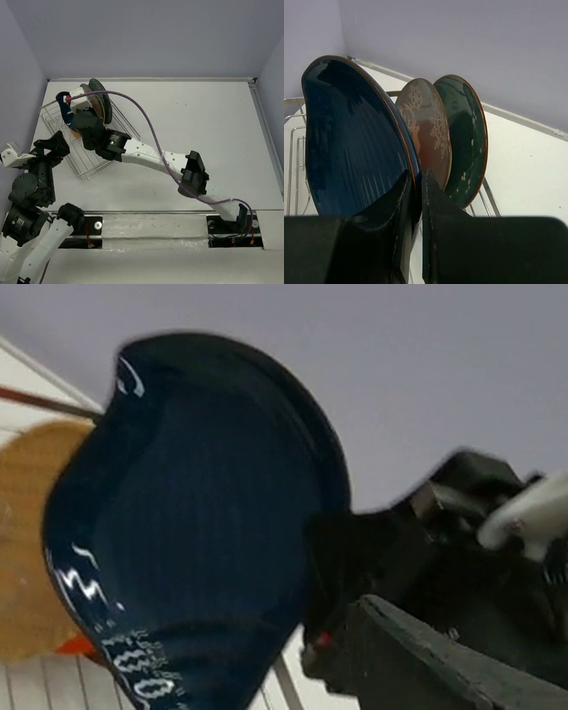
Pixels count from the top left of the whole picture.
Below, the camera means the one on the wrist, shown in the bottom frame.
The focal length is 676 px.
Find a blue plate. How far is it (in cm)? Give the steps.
Pixel: (199, 546)
Endpoints: (115, 681), (271, 360)
Size in pixels = √((271 - 115)² + (681 - 360)²) = 357 px
True size ≈ 17.2 cm
Depth = focal length × true size / size in pixels = 676 × 17.2 / 357 = 32.6 cm
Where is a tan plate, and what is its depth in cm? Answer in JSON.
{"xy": [19, 537], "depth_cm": 48.0}
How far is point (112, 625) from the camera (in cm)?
33.6
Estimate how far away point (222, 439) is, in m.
0.335
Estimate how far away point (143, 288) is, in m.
0.707
